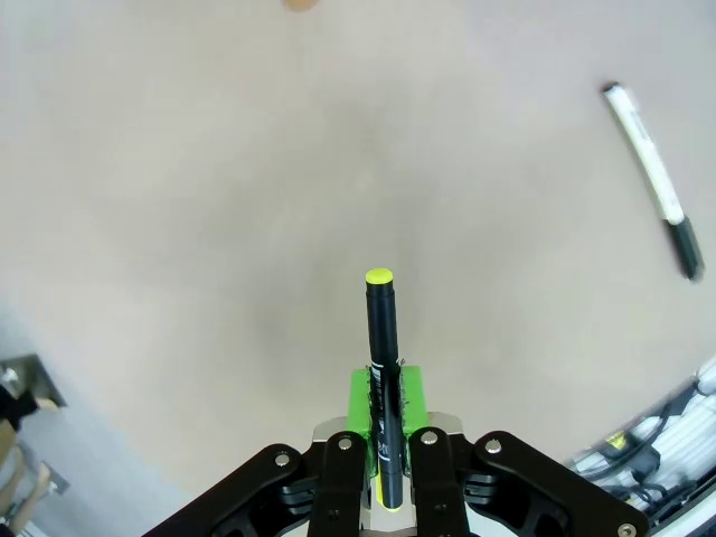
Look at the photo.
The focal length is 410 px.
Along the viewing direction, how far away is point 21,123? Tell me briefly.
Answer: It's roughly 18.3 cm from the lens.
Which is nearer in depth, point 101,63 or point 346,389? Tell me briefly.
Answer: Point 101,63 is nearer.
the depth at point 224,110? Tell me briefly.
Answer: I'd say 18.2 cm.
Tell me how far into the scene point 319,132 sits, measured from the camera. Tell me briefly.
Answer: Its depth is about 18.6 cm.
